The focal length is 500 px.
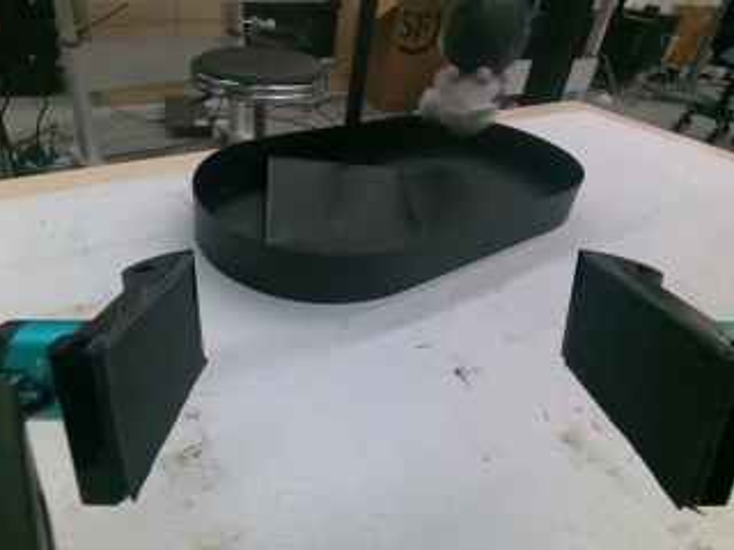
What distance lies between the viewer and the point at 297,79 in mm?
1080

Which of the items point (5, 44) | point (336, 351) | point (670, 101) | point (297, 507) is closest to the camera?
point (297, 507)

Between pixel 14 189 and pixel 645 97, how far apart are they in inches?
141.87

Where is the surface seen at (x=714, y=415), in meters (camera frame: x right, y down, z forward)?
(0.047, 0.019, 0.069)

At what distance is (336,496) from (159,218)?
0.677 ft

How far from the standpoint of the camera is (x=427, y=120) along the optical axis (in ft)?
1.391

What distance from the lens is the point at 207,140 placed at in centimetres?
203.9

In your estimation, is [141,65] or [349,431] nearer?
[349,431]

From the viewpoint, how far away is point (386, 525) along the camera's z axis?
16.3 cm

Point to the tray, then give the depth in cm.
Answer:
(313,269), 24.0 cm

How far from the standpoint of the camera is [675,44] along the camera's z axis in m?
3.257

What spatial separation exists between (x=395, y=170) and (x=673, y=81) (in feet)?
11.703

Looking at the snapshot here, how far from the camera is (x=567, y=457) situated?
0.197 meters

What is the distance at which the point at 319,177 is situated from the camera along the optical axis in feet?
1.081

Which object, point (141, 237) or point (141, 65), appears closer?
point (141, 237)

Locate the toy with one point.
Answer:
(473, 58)

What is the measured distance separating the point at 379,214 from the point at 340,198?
28 millimetres

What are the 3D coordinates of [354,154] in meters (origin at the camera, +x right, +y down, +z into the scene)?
(-0.010, -0.094, 0.388)

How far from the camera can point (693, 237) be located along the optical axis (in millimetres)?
376
